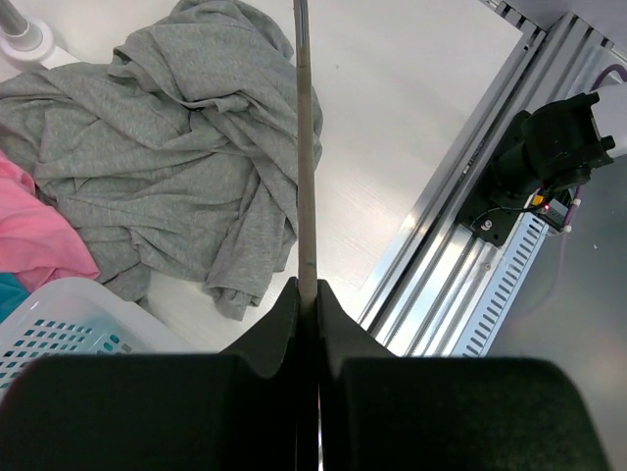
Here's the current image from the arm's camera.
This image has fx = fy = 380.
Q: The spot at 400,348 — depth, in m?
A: 0.448 metres.
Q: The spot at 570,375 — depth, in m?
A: 0.476 metres.
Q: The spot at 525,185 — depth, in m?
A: 0.465 metres.
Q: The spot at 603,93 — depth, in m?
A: 0.364 metres.
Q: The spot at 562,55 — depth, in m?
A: 0.578 metres.
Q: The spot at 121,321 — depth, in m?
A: 0.311 metres.
